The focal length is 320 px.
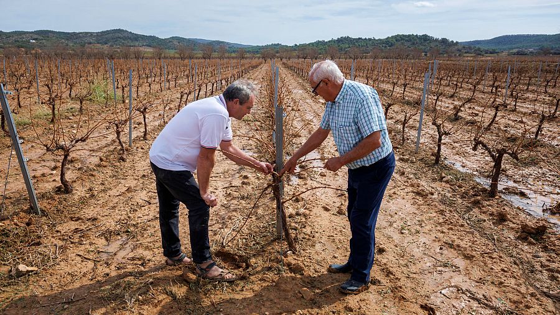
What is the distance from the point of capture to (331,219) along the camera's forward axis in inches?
145

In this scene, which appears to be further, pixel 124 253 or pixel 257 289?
pixel 124 253

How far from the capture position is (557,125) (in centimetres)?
760

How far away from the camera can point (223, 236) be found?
3.24 metres

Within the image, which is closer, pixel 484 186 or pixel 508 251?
pixel 508 251

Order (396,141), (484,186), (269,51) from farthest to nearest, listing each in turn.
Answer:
(269,51)
(396,141)
(484,186)

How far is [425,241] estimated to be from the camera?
10.5ft

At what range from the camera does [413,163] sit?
572cm

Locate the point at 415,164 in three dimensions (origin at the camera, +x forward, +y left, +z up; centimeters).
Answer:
(563, -235, -13)

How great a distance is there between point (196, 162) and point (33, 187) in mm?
2390

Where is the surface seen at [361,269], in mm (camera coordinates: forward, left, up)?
(2428, -607, -837)

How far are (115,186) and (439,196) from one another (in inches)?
173

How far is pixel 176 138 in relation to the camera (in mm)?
2248

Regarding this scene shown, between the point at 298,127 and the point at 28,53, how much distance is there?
1739 inches

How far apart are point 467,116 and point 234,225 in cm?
891

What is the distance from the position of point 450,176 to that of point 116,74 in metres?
20.8

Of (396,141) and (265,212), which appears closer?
(265,212)

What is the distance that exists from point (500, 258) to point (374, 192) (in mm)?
1650

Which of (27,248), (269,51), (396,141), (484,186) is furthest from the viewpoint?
(269,51)

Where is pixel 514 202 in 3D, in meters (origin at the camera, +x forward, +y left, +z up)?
(4.25, -3.07, -0.59)

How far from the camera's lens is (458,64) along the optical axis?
94.9 ft

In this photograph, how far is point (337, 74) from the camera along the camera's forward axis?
7.07 feet

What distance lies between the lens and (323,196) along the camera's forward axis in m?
4.36
